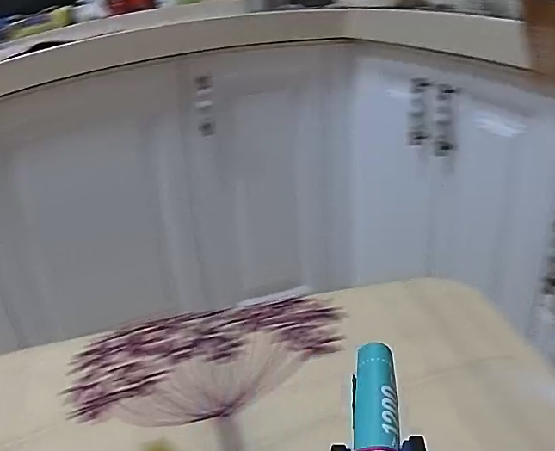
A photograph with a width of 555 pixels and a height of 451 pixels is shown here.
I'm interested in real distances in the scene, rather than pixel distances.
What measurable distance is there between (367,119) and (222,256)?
0.43m

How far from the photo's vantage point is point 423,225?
3.108ft

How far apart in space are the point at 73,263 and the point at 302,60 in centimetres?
62.1

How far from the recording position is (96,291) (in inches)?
42.99

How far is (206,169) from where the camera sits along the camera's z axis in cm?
108.3

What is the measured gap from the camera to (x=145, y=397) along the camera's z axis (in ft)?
0.91

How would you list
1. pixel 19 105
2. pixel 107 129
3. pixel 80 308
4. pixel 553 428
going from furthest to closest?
pixel 80 308 → pixel 107 129 → pixel 19 105 → pixel 553 428

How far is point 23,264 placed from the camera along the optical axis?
3.309 ft

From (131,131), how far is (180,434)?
838mm

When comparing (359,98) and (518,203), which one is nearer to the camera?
(518,203)

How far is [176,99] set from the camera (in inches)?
39.57

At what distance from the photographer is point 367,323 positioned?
1.046 ft

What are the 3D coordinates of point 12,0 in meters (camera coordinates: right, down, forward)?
(-0.793, -0.686, 1.313)

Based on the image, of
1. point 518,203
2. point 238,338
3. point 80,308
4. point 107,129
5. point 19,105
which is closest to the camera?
point 238,338

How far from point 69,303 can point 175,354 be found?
867 millimetres

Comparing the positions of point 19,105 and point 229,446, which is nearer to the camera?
point 229,446

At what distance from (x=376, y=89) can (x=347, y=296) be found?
75.4 cm

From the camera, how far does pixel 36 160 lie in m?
0.95

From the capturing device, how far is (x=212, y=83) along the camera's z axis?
101.8cm

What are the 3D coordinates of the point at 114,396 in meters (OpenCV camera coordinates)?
(-0.095, 0.092, 0.279)

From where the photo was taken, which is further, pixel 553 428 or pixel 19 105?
pixel 19 105

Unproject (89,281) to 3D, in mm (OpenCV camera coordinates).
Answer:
(-405, 103, 1077)

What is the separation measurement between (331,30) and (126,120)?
0.44 meters
